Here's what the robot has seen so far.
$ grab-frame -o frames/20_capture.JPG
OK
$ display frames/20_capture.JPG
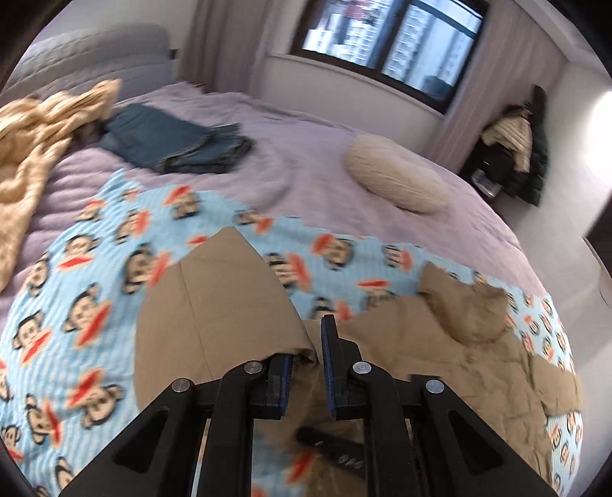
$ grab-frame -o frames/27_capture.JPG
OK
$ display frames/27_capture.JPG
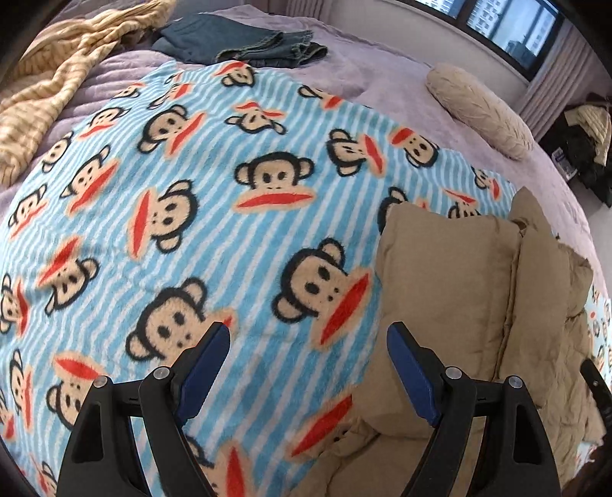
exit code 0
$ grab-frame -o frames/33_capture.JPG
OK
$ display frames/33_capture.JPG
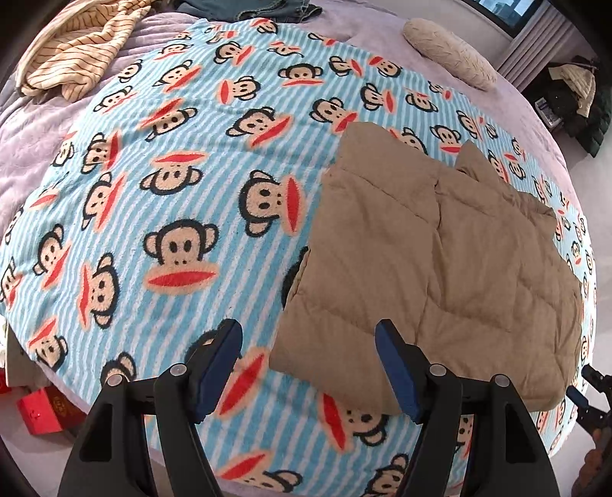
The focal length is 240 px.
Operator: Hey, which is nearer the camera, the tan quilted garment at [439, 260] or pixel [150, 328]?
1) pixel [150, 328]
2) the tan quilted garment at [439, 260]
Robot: 1)
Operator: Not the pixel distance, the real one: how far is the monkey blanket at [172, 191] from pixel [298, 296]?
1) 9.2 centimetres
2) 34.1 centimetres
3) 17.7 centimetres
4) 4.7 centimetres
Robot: 3)
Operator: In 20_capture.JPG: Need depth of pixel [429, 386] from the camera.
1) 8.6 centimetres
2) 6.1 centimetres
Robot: 2)
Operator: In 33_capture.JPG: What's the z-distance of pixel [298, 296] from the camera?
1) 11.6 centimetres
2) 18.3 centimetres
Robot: 2)
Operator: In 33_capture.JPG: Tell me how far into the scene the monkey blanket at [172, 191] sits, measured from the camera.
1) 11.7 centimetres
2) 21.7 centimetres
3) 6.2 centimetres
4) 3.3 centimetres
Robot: 2)
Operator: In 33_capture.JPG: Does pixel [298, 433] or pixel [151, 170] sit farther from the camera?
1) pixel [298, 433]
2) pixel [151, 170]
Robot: 2)
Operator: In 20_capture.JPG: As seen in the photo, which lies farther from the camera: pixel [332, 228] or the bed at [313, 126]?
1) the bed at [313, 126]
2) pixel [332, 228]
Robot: 1)
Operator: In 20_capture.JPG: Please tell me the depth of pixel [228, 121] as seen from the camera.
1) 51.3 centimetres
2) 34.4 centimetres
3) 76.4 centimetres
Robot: 3)
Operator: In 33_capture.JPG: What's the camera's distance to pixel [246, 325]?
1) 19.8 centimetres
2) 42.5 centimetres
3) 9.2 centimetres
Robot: 1)
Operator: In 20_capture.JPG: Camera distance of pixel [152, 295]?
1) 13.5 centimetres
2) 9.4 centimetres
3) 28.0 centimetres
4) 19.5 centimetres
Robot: 1)
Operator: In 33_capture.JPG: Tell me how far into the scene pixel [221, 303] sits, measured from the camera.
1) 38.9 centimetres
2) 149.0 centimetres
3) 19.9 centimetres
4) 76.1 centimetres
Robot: 3)
